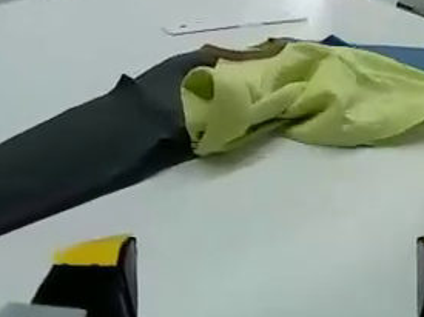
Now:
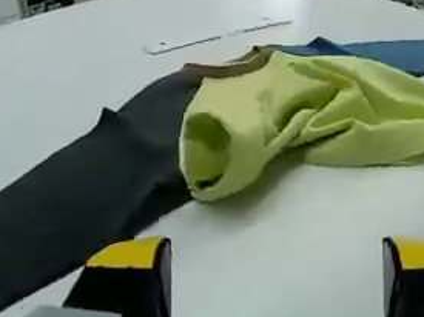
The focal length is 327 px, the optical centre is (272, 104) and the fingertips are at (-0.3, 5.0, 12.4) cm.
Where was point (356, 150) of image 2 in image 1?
[340, 130]
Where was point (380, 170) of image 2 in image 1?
[357, 149]
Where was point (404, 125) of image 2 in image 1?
[384, 108]
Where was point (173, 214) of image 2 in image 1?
[175, 168]
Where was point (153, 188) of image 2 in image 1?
[157, 143]
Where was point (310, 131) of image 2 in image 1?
[299, 107]
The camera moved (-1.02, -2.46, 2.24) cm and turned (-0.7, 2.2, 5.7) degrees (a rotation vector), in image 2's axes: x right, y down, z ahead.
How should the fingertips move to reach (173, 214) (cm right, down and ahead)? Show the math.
Match in image 1: (175, 168)
Lens distortion: too large to triangulate
Estimated depth ≈ 21.4 cm
Right of the camera ≈ -7.0 cm
Down from the camera ≈ 7.8 cm
From the fingertips = (right, down, depth) - fingertips = (-7.0, 7.8, 21.4) - (-0.3, 5.0, 12.4) = (-6.7, 2.8, 9.0) cm
Between the fingers? no
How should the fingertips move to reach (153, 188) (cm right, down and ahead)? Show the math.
Match in image 1: (157, 143)
Lens distortion: too large to triangulate
Estimated depth ≈ 22.5 cm
Right of the camera ≈ -8.8 cm
Down from the camera ≈ 6.2 cm
From the fingertips = (right, down, depth) - fingertips = (-8.8, 6.2, 22.5) - (-0.3, 5.0, 12.4) = (-8.5, 1.2, 10.1) cm
Between the fingers? no
